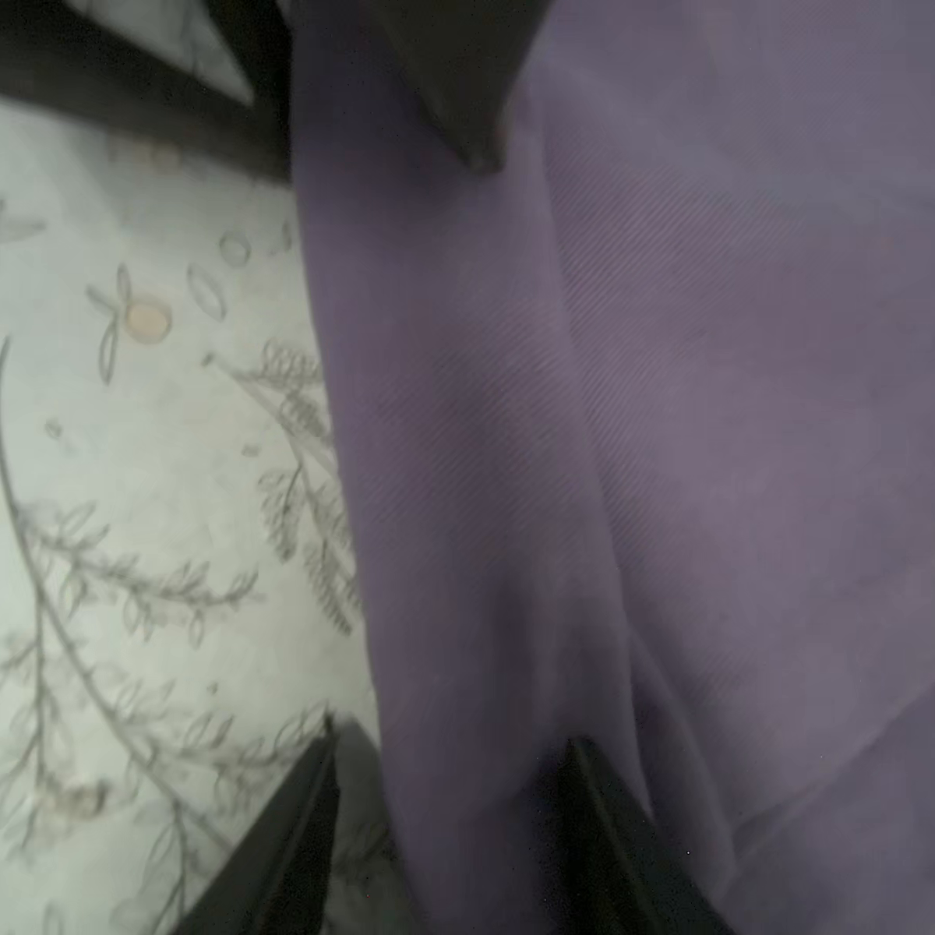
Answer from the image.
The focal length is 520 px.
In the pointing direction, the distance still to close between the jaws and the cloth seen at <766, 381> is 1.8 inches.
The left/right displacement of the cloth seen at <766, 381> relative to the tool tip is 2.6 inches right.
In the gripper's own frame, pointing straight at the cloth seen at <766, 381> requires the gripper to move up.
